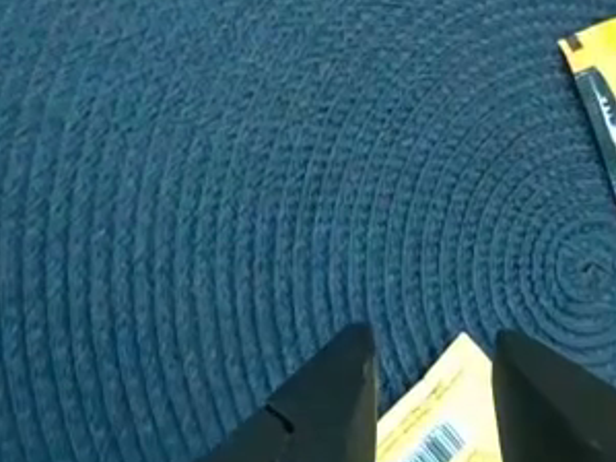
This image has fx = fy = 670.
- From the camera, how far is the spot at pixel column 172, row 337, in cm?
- 17.4cm.
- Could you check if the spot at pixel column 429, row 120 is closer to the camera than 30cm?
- Yes.
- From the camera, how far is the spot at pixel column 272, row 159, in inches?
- Looks like 7.1in.
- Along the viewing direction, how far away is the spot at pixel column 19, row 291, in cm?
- Roughly 16.8cm from the viewpoint.
